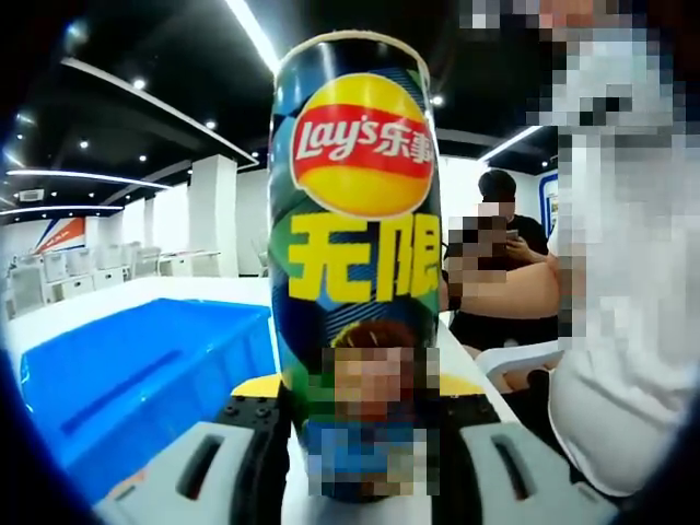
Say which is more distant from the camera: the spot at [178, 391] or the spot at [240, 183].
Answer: the spot at [240, 183]
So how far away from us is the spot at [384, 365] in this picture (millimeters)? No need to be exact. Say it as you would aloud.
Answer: sixty-two millimetres
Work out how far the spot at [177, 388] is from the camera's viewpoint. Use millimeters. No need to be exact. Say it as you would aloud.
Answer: seventy-five millimetres
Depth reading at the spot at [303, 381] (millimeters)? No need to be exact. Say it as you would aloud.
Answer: sixty-eight millimetres
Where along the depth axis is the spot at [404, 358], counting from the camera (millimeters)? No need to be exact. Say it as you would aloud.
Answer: sixty-three millimetres
